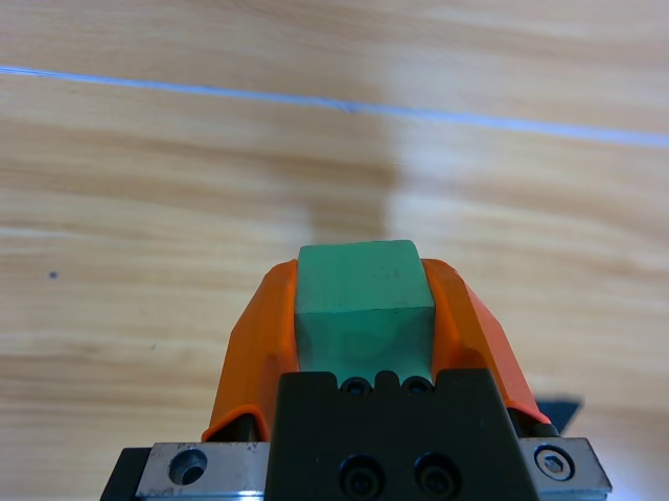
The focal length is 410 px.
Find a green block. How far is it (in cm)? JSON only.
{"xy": [363, 296], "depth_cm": 12.1}
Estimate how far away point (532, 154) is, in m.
0.166
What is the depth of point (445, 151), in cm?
16.4
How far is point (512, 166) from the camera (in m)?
0.168
